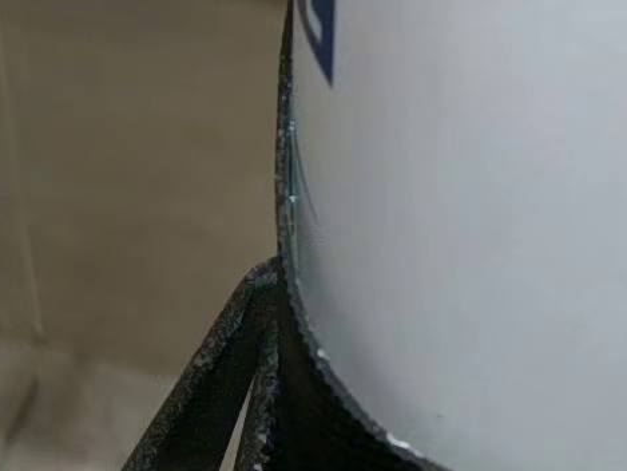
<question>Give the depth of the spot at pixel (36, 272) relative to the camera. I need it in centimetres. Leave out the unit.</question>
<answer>48.4</answer>
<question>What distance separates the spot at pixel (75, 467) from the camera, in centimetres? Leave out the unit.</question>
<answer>47.8</answer>
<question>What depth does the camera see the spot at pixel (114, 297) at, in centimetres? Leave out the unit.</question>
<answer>48.7</answer>
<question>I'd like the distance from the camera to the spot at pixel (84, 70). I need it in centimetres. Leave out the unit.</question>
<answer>39.2</answer>
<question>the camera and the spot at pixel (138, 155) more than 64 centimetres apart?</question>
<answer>No.</answer>
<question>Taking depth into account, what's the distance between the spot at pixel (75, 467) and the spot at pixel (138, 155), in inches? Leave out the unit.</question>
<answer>7.2</answer>
